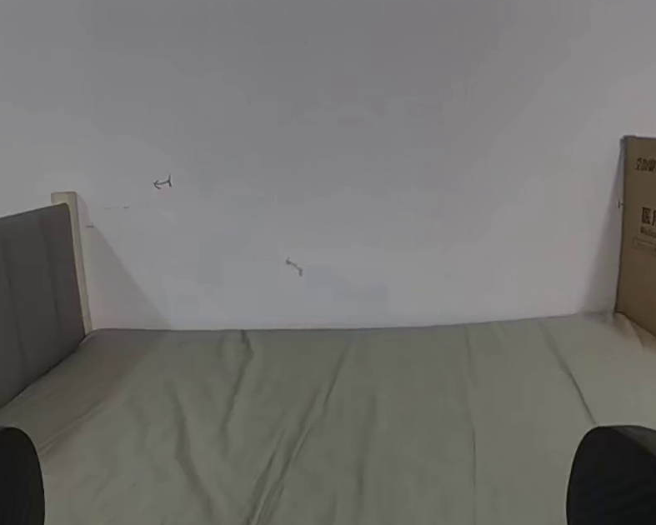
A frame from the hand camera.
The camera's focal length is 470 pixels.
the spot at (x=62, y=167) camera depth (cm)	113.2
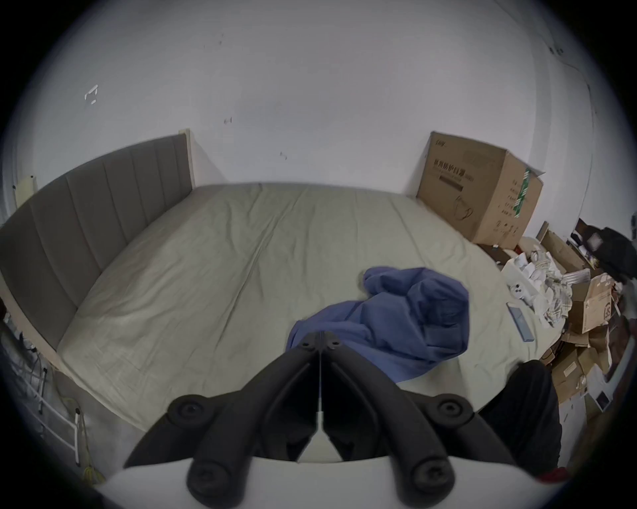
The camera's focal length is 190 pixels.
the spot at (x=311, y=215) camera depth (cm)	70.9
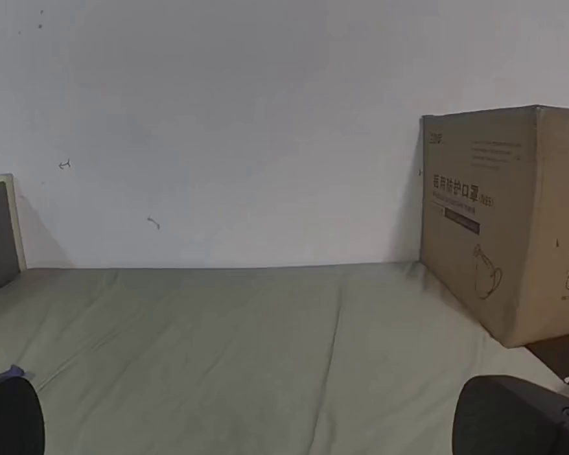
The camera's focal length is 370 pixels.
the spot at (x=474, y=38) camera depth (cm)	108.5
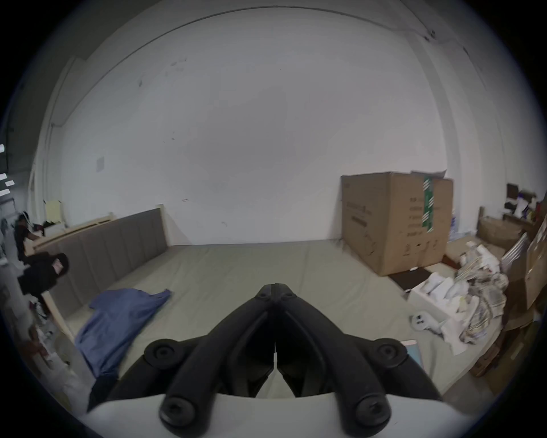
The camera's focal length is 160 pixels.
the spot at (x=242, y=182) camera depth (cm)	117.4
